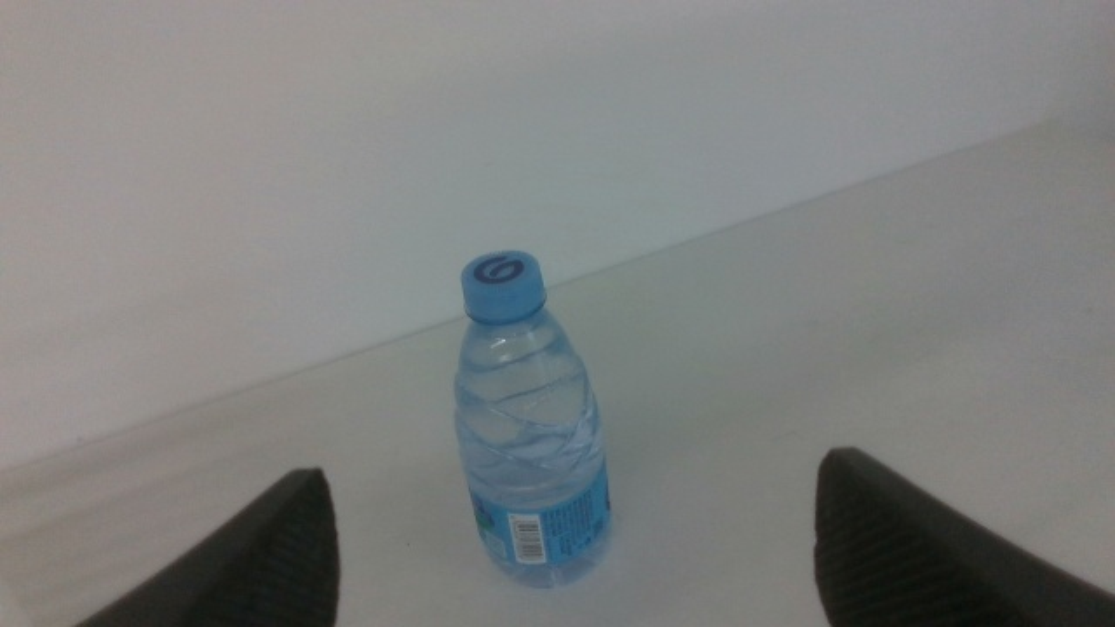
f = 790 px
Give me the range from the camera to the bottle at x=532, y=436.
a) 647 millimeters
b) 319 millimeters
b
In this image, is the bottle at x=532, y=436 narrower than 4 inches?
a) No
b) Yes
b
